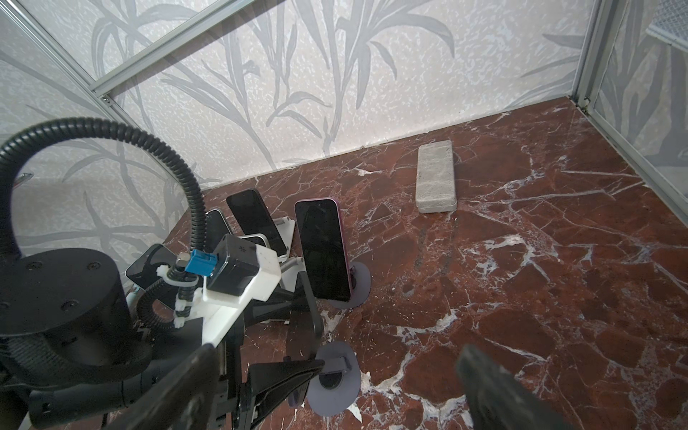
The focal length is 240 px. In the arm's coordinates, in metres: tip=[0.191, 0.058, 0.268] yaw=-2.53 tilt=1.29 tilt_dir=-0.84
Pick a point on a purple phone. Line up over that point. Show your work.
Purple phone: pixel (324, 250)
Going straight down, the gripper lands: below the picture
Offset right in the picture ~ -0.084 m
Offset up in the picture ~ 0.186 m
Picture right, in the arm's axes = (cos(yaw), sin(yaw)) = (cos(-2.53), sin(-2.53)) = (-0.819, -0.574)
Picture up, in the arm's axes = (-sin(yaw), cos(yaw)) = (0.574, -0.819)
Move = offset right * picture right + offset up * picture up = -0.084 * (-0.819, -0.574) + 0.186 * (0.574, -0.819) = (0.176, -0.104) m
Target = tip + move = (0.191, 0.058) + (0.176, -0.104) = (0.367, -0.046) m
Distance to move = sqrt(0.176**2 + (-0.104)**2) = 0.204 m
Lined up to begin with (within 0.02 m)? 0.204 >= 0.02, so no
